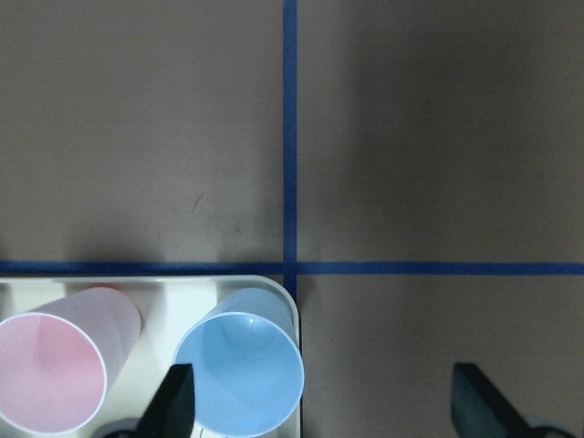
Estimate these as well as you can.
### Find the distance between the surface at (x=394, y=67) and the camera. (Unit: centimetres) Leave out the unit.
30.0

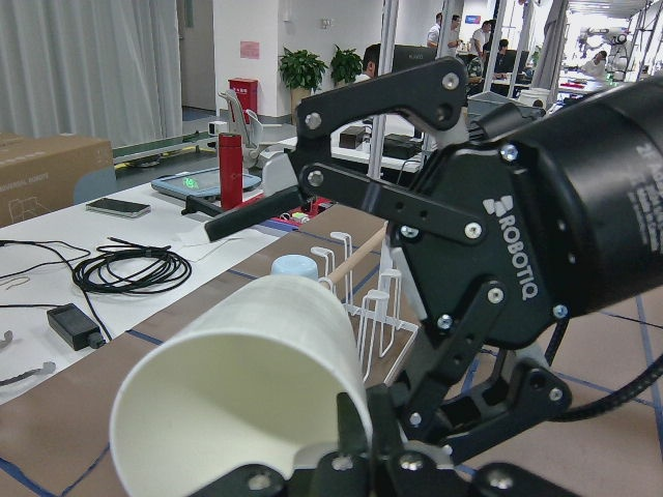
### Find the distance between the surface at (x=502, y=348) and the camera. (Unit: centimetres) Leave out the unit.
18.4

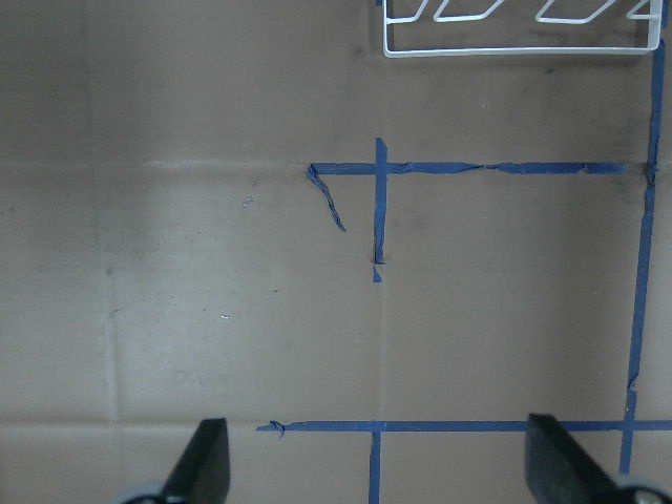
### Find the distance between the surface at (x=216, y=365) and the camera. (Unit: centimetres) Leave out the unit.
45.3

